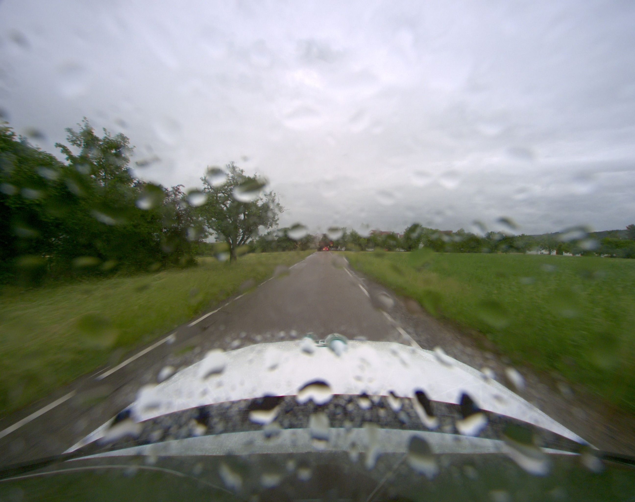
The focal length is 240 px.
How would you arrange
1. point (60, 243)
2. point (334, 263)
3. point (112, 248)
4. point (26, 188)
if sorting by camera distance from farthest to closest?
point (334, 263)
point (112, 248)
point (60, 243)
point (26, 188)

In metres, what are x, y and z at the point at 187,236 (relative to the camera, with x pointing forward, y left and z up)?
(18.31, 10.41, 1.03)

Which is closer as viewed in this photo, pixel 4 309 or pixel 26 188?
pixel 4 309

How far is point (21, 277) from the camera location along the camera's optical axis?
32.6ft

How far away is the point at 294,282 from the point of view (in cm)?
1054

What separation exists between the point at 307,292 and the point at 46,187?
383 inches

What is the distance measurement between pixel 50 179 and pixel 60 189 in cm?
167

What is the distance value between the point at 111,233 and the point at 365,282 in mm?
13732

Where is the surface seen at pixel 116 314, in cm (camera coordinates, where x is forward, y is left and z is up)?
(403, 349, -108)

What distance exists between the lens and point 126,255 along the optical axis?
14.5 metres

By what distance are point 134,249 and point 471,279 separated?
18.2 m

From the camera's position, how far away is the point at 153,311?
14.2ft

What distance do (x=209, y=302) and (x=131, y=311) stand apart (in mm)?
3123

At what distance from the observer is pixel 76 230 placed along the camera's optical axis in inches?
443

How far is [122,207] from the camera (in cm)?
1470

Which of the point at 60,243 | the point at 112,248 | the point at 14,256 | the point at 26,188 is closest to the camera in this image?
the point at 26,188

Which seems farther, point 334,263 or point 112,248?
point 334,263

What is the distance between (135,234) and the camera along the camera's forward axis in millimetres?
13672

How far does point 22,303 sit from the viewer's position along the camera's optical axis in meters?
6.68

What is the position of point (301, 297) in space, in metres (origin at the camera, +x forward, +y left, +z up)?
(7.49, 0.65, -1.48)

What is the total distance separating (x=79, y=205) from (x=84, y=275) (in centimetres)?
404

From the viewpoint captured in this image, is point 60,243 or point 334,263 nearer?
point 60,243

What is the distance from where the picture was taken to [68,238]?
12569 millimetres
